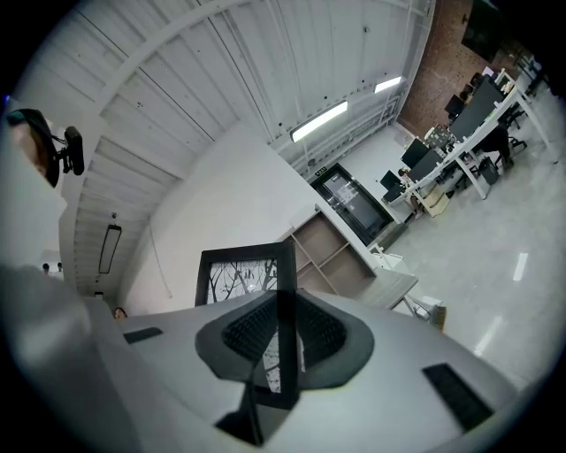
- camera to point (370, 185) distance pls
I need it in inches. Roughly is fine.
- 132in
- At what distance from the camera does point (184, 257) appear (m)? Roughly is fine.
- 1.18m
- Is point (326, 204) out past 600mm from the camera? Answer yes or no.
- yes
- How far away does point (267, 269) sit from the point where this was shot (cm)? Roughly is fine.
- 12cm
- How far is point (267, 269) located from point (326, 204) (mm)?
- 905mm
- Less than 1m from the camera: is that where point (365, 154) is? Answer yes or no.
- no
